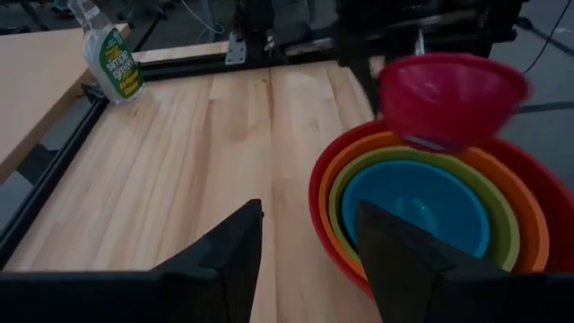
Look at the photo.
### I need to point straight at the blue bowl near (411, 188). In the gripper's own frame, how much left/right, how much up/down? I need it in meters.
right by 0.148 meters; down by 0.103 meters

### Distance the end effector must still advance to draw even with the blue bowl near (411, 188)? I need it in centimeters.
24.8 centimeters

